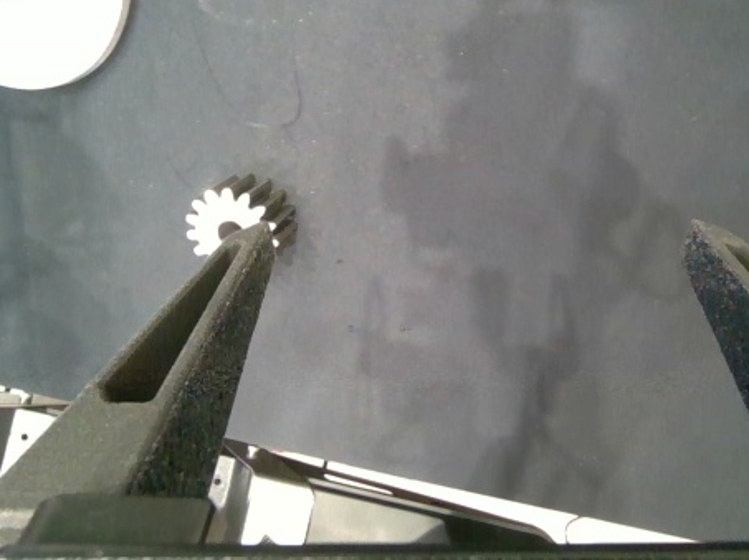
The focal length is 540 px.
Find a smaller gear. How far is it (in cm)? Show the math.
Position in the image: (240, 204)
Opposite edges: (185, 218), (293, 211)
Size in the image = sqrt((293 - 185)^2 + (218 - 211)^2) = 108 px
True size: about 5.5 cm
Depth = focal length * true size / size in the image = 540 * 5.5 / 108 = 27.5 cm
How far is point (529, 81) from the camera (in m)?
0.262
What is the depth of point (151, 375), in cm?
8.6
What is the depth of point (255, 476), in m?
0.460
